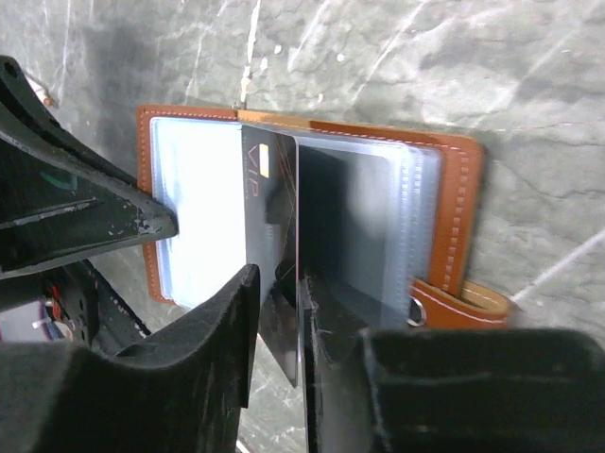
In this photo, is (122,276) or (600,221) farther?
(122,276)

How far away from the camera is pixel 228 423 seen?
74mm

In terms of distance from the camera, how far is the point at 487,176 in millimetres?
113

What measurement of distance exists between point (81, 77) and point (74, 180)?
0.117m

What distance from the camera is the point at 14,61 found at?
20.3 centimetres

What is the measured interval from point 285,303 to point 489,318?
6.5cm

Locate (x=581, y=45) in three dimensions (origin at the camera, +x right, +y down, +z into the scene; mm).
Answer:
(63, -41, 93)

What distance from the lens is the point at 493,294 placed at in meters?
0.118

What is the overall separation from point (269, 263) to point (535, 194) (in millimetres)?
87

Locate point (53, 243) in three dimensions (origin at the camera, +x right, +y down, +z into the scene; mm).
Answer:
(-120, 8, 193)

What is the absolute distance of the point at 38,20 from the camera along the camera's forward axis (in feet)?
0.959

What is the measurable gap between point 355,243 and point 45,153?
5.68 inches

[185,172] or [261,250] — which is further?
[185,172]

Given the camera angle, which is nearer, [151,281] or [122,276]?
[151,281]

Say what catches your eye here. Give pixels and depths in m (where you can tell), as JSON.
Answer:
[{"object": "clear pockets", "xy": [359, 217]}, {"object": "black VIP credit card", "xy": [272, 203], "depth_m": 0.140}]

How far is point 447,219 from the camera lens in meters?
0.114

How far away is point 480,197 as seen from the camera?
116 millimetres

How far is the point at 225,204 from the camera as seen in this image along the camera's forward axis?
0.565ft
